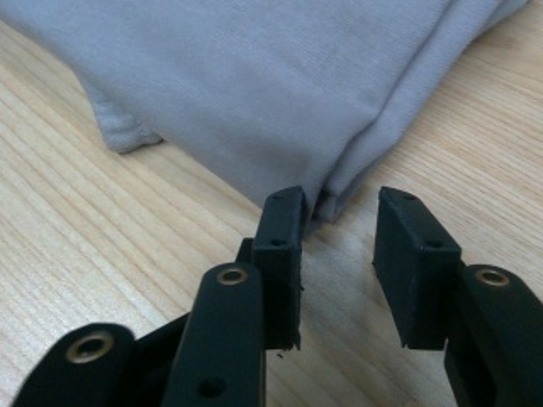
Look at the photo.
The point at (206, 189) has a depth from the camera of 4.9 inches.
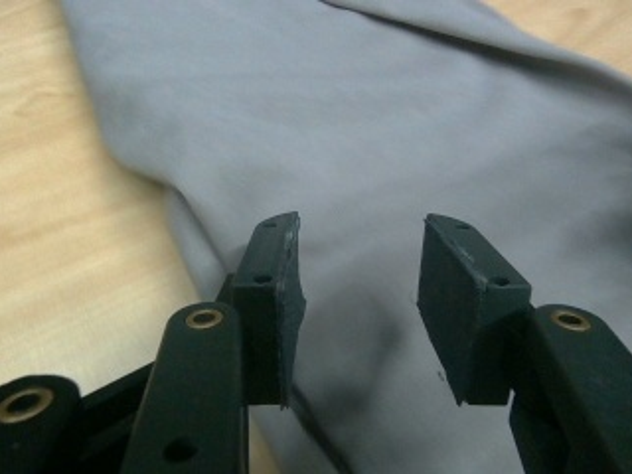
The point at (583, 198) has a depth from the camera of 6.0 inches.
